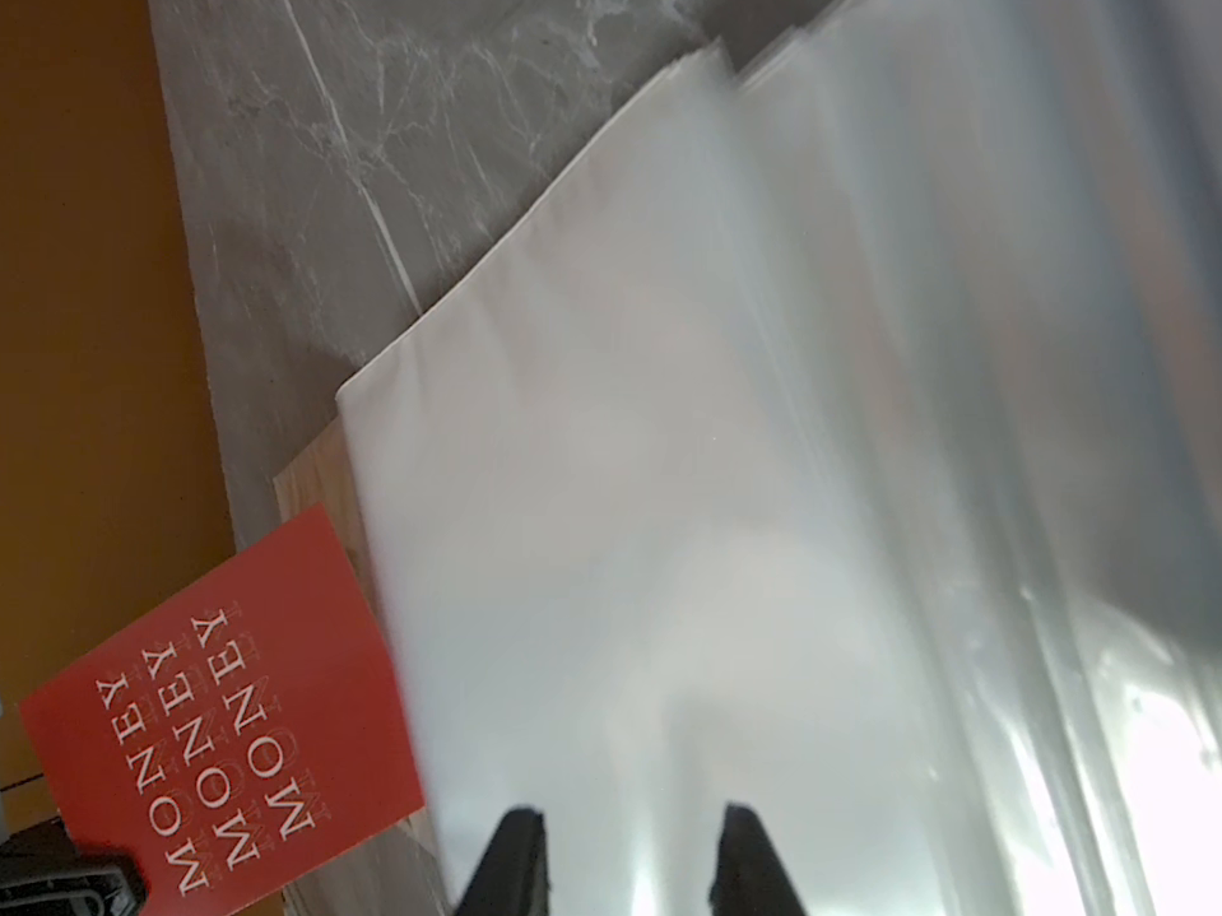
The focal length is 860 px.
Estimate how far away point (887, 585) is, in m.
0.120
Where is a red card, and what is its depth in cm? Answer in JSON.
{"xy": [222, 742], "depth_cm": 27.5}
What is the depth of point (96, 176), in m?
0.615
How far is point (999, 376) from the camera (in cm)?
10.5
